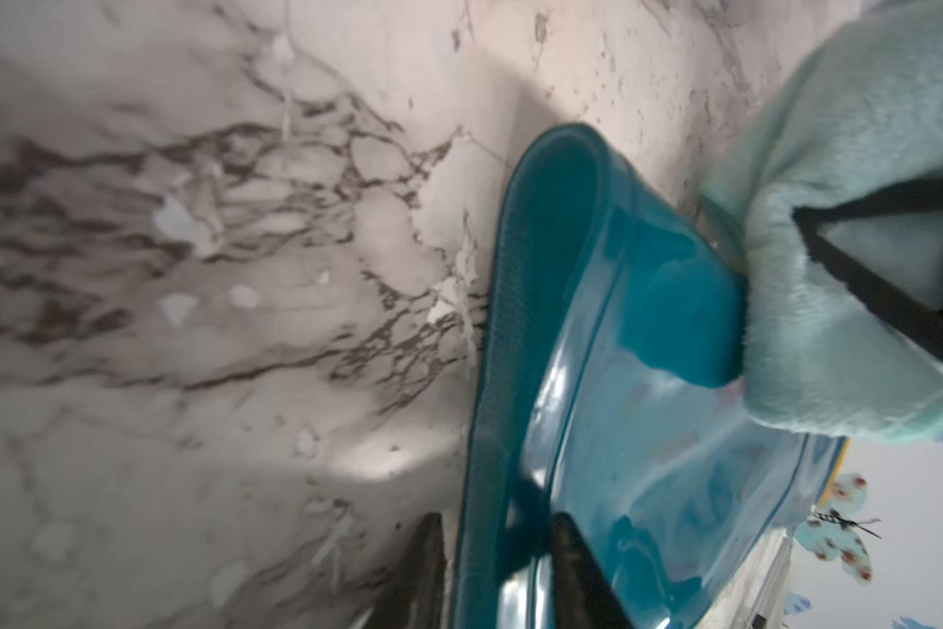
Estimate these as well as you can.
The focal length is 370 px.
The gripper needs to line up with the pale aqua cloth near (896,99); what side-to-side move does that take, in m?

About 0.128 m to the right, I think.

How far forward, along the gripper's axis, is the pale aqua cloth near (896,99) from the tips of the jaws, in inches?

It's 2.8 in.

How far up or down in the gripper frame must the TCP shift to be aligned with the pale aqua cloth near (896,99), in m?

Move 0.094 m up.

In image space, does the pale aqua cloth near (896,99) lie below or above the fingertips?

The pale aqua cloth near (896,99) appears above the fingertips in the photo.

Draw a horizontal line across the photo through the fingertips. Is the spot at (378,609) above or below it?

The spot at (378,609) appears below the fingertips in the photo.

